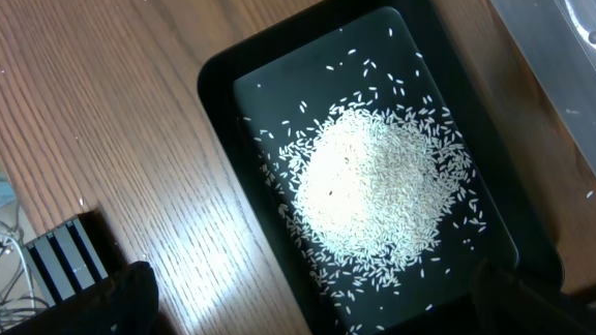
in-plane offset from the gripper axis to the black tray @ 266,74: left 39mm; up 11mm
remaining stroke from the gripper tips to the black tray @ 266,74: 219mm
